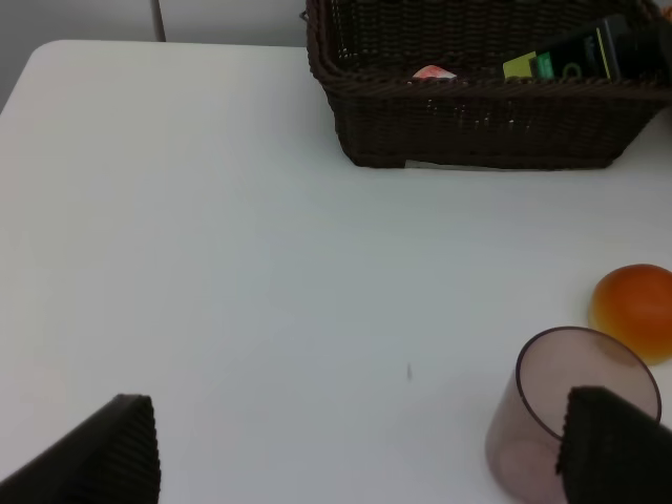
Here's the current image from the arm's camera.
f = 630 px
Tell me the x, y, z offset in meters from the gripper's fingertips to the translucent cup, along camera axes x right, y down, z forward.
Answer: (0.112, 0.024, 0.214)
